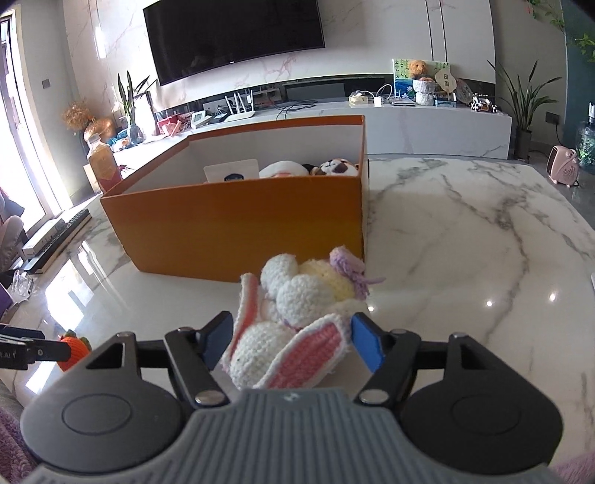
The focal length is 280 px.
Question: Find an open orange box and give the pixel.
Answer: (237, 223)

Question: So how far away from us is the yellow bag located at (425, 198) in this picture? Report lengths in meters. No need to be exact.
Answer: no yellow bag visible

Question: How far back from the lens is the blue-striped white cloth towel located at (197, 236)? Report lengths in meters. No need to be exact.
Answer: no blue-striped white cloth towel in view

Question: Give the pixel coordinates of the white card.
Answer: (232, 171)

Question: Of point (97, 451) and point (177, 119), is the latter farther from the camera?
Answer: yes

